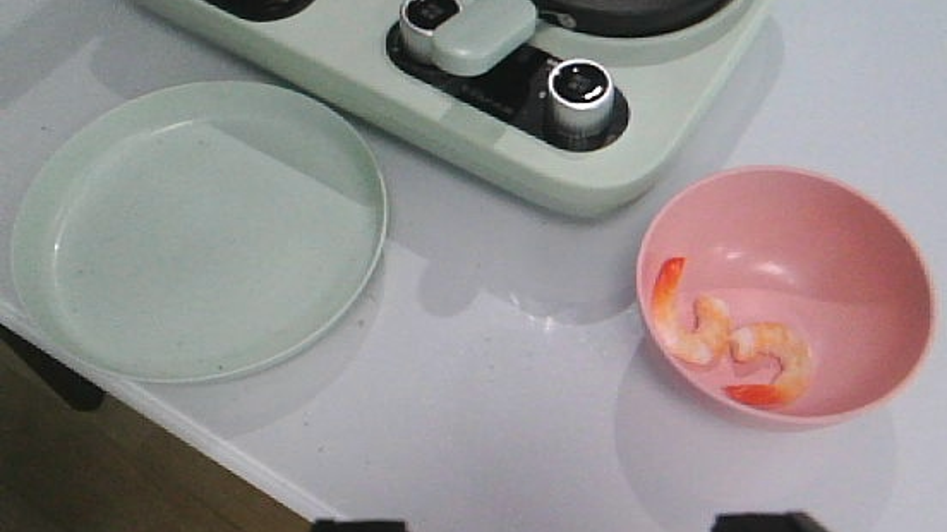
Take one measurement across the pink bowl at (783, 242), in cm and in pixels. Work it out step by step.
Physical size ~ 13.1 cm
Opposite edges: (665, 207), (905, 382)
Apparent size = sqrt((905 - 665)**2 + (382 - 207)**2) = 297 px
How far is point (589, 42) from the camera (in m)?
0.438
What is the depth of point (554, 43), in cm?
43.6
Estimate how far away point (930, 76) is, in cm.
51.5
